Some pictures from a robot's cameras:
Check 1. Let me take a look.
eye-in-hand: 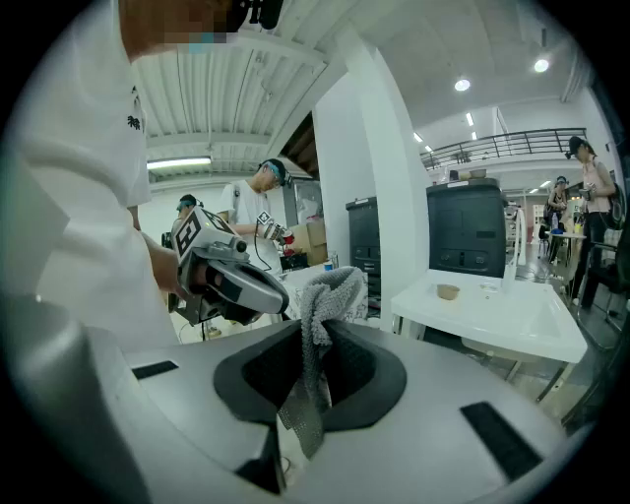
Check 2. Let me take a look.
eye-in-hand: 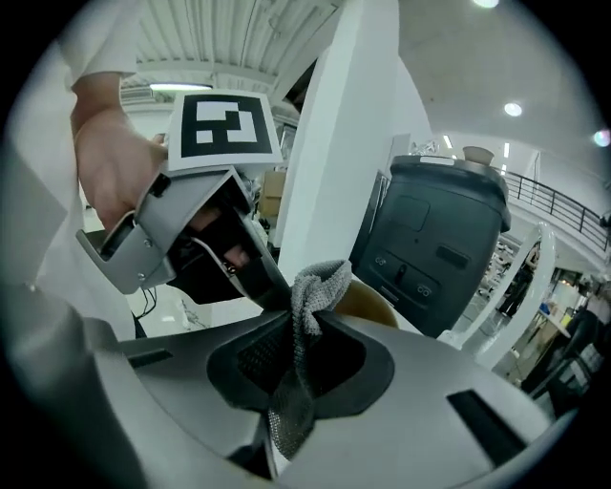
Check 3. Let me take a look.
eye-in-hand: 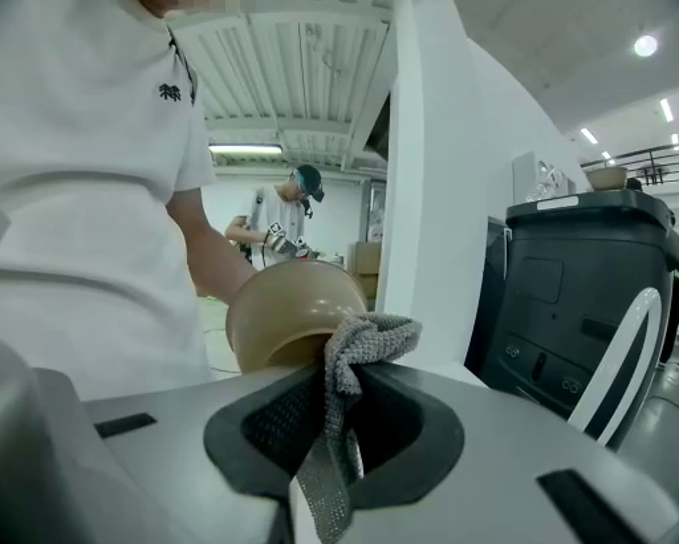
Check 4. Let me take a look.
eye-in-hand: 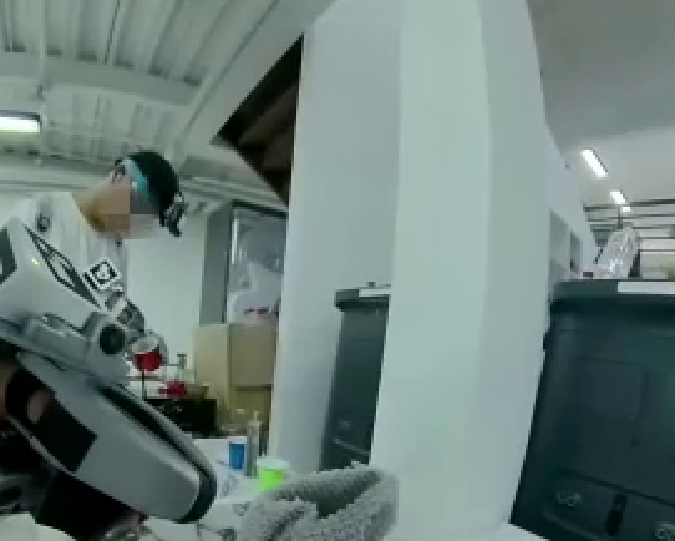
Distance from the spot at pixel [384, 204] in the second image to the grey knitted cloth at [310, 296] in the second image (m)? 0.72
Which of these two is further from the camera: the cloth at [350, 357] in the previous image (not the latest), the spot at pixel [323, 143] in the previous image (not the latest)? spot at pixel [323, 143] in the previous image (not the latest)
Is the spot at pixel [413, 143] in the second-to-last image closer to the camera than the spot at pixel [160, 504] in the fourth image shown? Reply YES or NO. NO
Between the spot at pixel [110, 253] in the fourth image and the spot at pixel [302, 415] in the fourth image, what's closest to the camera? spot at pixel [110, 253] in the fourth image
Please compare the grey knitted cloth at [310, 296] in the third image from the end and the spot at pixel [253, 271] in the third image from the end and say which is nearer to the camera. grey knitted cloth at [310, 296] in the third image from the end
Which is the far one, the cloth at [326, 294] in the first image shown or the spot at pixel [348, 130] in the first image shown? spot at pixel [348, 130] in the first image shown
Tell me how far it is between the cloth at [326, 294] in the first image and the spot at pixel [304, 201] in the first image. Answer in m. 2.37
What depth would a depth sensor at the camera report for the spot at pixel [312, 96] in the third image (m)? 1.81
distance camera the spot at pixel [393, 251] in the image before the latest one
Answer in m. 0.70
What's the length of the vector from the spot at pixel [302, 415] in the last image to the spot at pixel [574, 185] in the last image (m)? 2.87
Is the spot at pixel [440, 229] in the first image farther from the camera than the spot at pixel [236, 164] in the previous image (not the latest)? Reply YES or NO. NO
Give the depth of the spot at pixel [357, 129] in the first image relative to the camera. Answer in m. 1.37
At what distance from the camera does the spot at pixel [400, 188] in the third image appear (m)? 0.66
